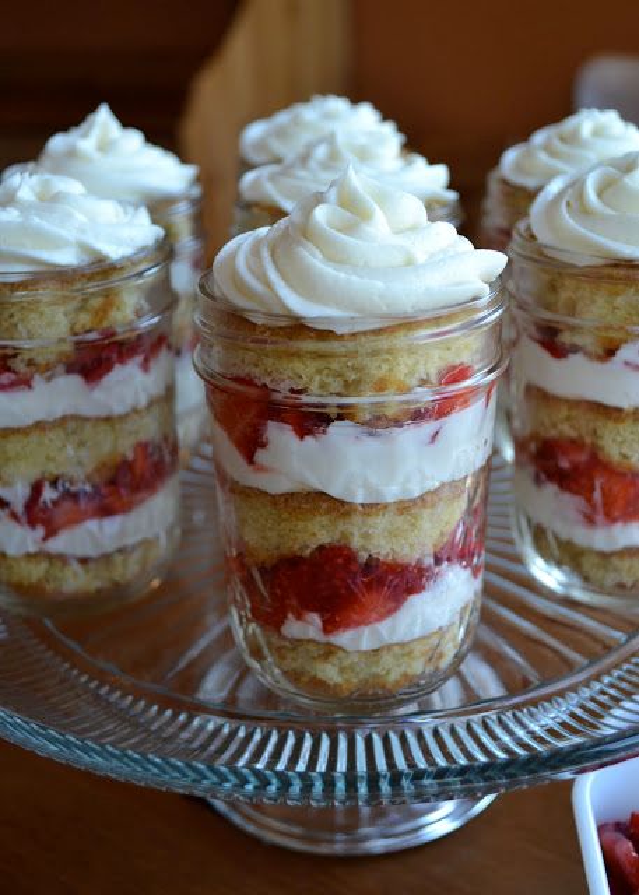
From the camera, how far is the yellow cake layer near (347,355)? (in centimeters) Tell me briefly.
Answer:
About 39.4 cm from the camera.
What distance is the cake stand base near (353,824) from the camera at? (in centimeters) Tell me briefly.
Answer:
44.6 cm, roughly.
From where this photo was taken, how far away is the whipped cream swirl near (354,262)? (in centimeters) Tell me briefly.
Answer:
That's 40.3 cm.
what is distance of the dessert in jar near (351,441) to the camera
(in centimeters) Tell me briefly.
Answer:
That's 40.1 cm.
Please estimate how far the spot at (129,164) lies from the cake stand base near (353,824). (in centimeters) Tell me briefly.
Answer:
They're about 25.1 cm apart.
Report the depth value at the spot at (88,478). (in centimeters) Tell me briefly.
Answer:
I'd say 47.8 cm.
